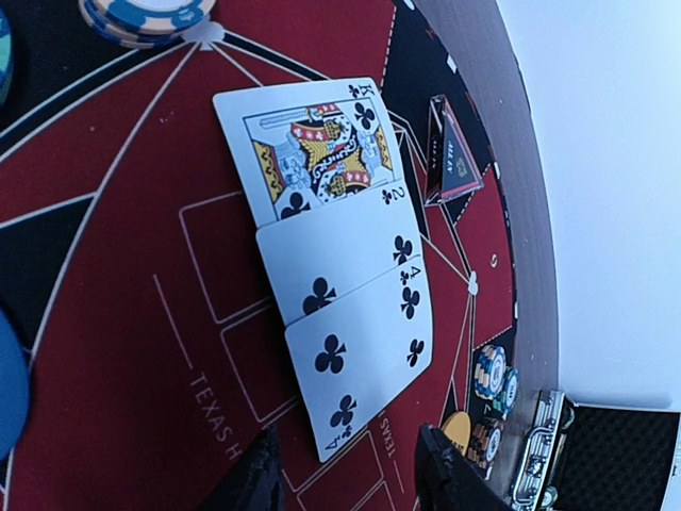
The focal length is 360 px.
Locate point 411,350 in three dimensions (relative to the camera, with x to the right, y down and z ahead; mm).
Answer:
(31, 47, 165)

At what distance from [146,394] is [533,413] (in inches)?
18.05

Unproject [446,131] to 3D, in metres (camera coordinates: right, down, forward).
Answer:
(0.057, -0.068, 0.192)

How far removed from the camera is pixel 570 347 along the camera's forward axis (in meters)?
0.513

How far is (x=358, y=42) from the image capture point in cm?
15.1

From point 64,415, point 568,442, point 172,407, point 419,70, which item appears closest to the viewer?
point 64,415

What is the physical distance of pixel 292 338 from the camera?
0.375ft

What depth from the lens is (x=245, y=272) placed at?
10.8 cm

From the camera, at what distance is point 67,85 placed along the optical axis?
0.067 meters

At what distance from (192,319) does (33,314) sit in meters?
0.044

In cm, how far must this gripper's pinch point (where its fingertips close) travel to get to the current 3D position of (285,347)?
4.0

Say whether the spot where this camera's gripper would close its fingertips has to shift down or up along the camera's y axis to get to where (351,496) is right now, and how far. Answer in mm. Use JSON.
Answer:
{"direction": "down", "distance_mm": 56}

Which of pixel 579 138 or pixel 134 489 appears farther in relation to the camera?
pixel 579 138

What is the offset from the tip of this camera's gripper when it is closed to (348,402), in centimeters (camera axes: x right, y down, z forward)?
(0.0, 0.5, 4.2)

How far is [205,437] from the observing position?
9.3 centimetres

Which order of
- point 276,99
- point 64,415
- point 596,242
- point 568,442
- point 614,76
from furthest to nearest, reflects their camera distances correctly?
point 568,442 > point 596,242 > point 614,76 > point 276,99 > point 64,415

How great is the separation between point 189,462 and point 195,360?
1.28 inches

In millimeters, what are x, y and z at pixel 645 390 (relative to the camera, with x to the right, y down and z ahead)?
(512, 235, 437)

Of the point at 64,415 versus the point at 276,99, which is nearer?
the point at 64,415

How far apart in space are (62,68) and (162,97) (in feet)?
0.101

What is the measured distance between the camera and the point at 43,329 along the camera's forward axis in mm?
63

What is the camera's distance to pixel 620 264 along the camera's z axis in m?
0.418

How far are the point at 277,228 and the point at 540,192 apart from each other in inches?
15.69

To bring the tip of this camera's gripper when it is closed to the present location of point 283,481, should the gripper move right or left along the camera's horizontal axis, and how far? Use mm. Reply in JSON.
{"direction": "left", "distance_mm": 24}

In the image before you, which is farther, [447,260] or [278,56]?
[447,260]

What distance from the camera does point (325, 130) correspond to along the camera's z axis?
5.14 inches

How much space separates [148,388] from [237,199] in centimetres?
6.1
